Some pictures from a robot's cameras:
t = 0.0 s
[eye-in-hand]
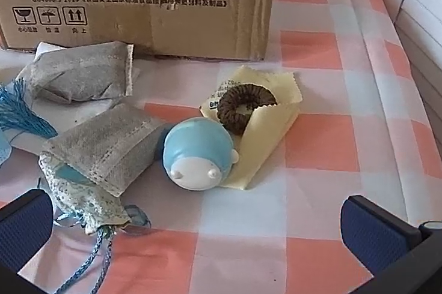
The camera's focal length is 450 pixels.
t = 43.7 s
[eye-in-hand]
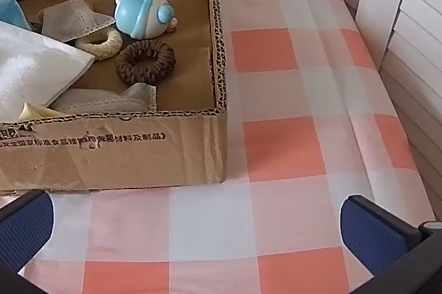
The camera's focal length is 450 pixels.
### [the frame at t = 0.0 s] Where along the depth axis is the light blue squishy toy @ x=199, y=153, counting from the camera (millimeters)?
approximately 280 millimetres

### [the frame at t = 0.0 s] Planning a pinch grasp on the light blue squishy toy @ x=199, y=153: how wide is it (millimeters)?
approximately 48 millimetres

